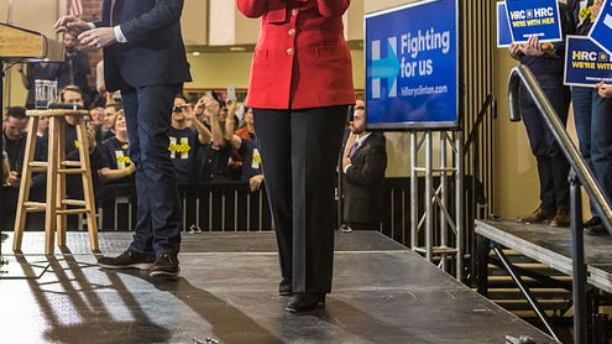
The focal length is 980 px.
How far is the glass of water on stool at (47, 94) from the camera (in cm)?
467.2
